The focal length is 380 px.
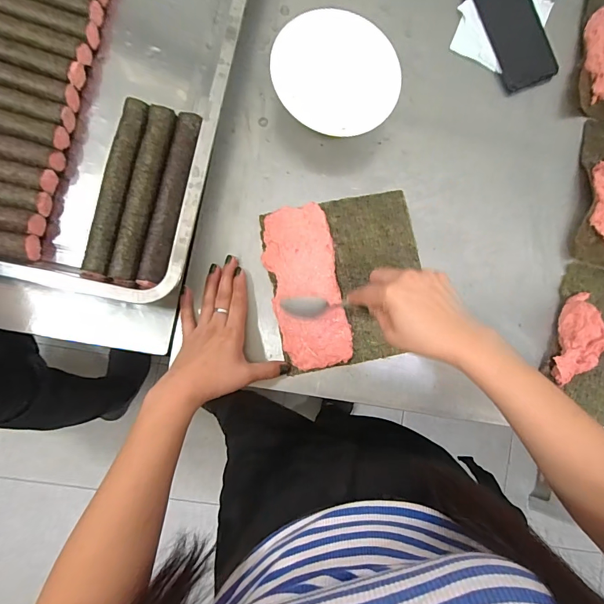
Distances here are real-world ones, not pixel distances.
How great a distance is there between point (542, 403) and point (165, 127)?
18.56 inches

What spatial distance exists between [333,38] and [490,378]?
0.412 meters

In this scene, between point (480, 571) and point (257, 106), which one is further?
point (257, 106)

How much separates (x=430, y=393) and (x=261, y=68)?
449 mm

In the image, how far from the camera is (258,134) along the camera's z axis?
497 mm

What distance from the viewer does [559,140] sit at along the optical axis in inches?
19.59

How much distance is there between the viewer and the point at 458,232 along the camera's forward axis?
0.480 m

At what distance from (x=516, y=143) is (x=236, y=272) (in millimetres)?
403

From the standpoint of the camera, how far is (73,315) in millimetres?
509

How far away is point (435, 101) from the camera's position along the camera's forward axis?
0.508 m

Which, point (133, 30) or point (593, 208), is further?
point (133, 30)

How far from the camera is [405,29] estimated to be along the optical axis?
0.524 m

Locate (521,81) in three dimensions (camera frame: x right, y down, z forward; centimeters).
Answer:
(29.7, -29.3, 50.8)

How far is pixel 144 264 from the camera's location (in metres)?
0.449

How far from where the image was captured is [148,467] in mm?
337

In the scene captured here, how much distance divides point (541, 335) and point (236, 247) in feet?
1.299

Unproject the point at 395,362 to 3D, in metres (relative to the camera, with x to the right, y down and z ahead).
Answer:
(0.116, 0.075, 0.452)

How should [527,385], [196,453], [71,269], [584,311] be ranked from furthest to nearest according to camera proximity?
[196,453], [71,269], [584,311], [527,385]

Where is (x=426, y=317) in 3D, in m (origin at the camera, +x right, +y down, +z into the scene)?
(0.109, 0.014, 0.317)

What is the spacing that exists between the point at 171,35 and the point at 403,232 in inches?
14.24

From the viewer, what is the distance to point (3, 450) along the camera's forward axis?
3.798 feet

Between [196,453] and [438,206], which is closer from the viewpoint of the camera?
[438,206]

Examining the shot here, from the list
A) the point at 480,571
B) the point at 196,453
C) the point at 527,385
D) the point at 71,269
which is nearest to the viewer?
the point at 480,571
